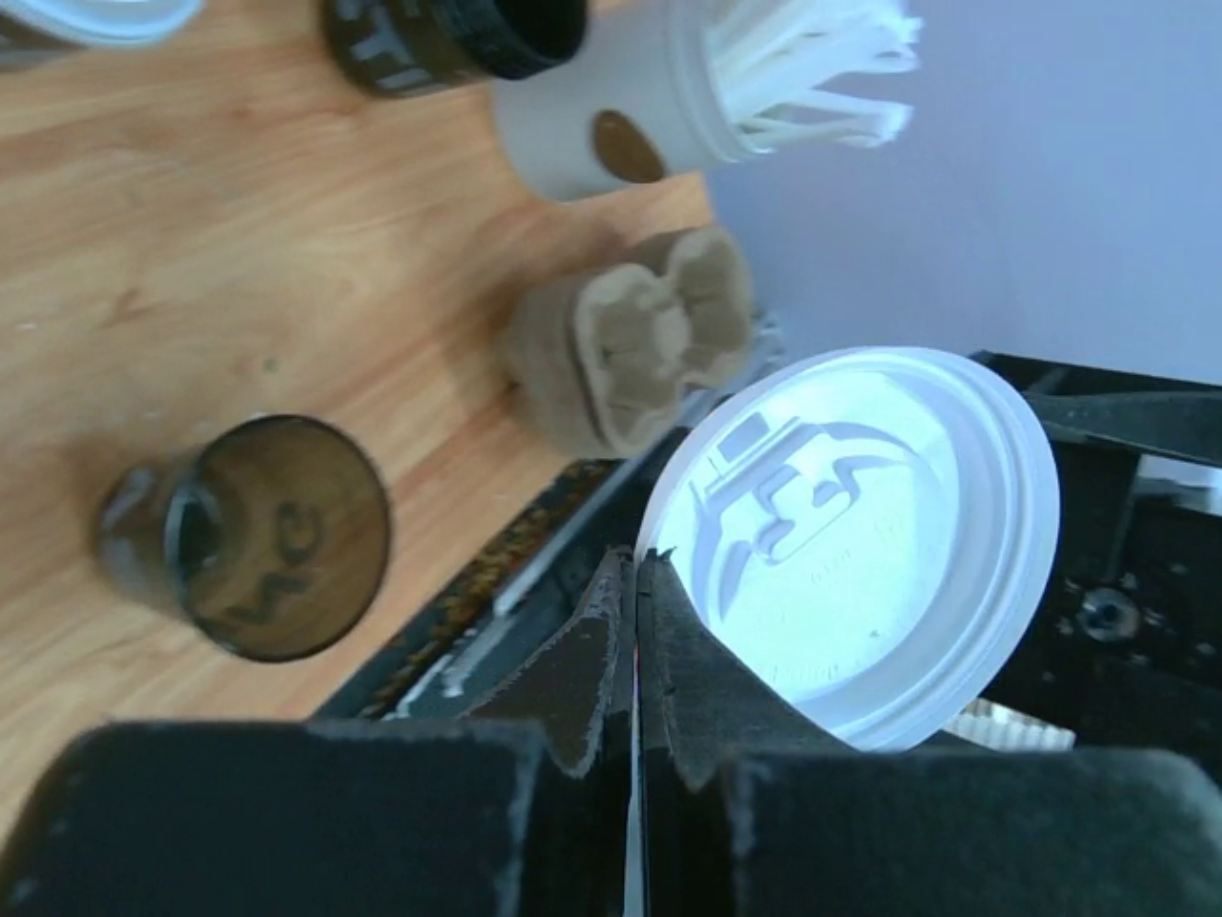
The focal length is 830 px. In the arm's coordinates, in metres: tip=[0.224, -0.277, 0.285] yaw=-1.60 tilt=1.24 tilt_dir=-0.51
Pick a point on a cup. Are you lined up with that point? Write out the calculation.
Cup: at (245, 526)
Where the gripper would land if it went straight down: (159, 551)
Gap right in the picture ≈ 0.067 m
Gap up in the picture ≈ 0.011 m
Picture right, in the arm's axes = (cos(yaw), sin(yaw)) = (cos(-1.60), sin(-1.60)) = (-0.029, -1.000)
Picture up, in the arm's axes = (-sin(yaw), cos(yaw)) = (1.000, -0.029)
Move = gap right * picture right + gap up * picture up = 0.067 * (-0.029, -1.000) + 0.011 * (1.000, -0.029) = (0.009, -0.067) m
Goal = tip + move = (0.224, -0.277) + (0.009, -0.067) = (0.233, -0.344) m
Distance to move = sqrt(0.009^2 + (-0.067)^2) = 0.068 m
Lined up (within 0.02 m)? 0.068 >= 0.02, so no
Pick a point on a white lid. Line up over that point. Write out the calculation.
White lid: at (852, 520)
Where the gripper would land if it went straight down: (159, 551)
Gap right in the picture ≈ 0.037 m
Gap up in the picture ≈ 0.009 m
Picture right, in the arm's axes = (cos(yaw), sin(yaw)) = (cos(-1.60), sin(-1.60)) = (-0.029, -1.000)
Picture up, in the arm's axes = (-sin(yaw), cos(yaw)) = (1.000, -0.029)
Move = gap right * picture right + gap up * picture up = 0.037 * (-0.029, -1.000) + 0.009 * (1.000, -0.029) = (0.008, -0.037) m
Goal = tip + move = (0.224, -0.277) + (0.008, -0.037) = (0.232, -0.314) m
Distance to move = sqrt(0.008^2 + (-0.037)^2) = 0.038 m
Lined up to begin with (within 0.02 m)? 0.038 >= 0.02, so no
